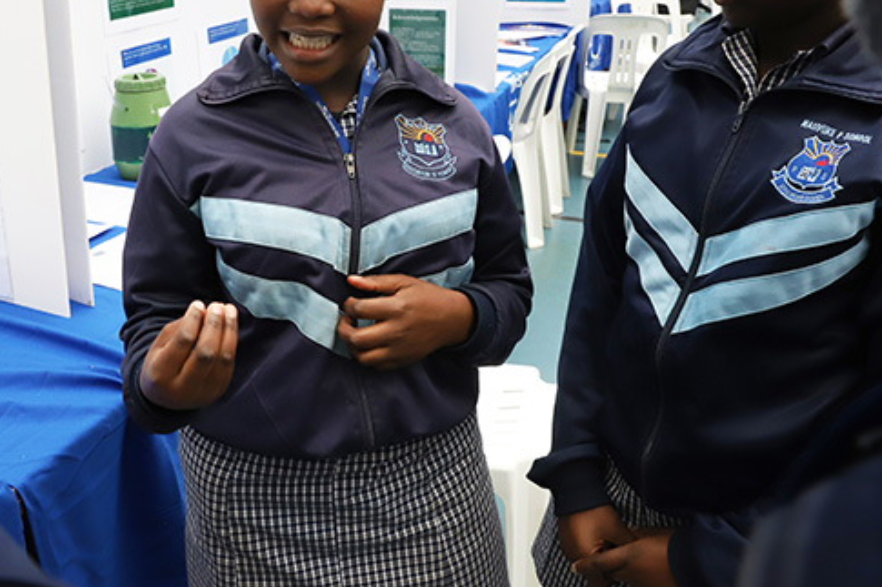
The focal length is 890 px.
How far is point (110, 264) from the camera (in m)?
1.729
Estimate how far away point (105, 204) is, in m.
2.064
